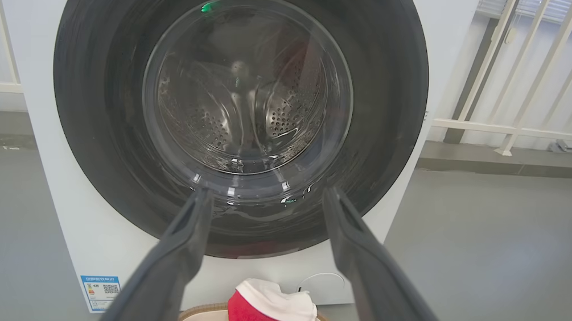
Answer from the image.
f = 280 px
### Depth to the surface at 301,316, please.
~0.442 m

### I'd like the distance from the camera to the surface at 297,208.
~0.421 m

### Would you say the surface at 383,51 lies more than 0.5 m from where the camera is? Return a boolean.
false

### How much greater is the camera distance to the surface at 100,258 than to the surface at 131,65?
~0.136 m

### The surface at 537,296 is less than 2 m from camera, true? Return a boolean.
true

### From where this photo was taken, how far away is the surface at 438,303?
~0.664 m

### How far is it from the surface at 383,51 over to the surface at 301,316?
~0.401 m

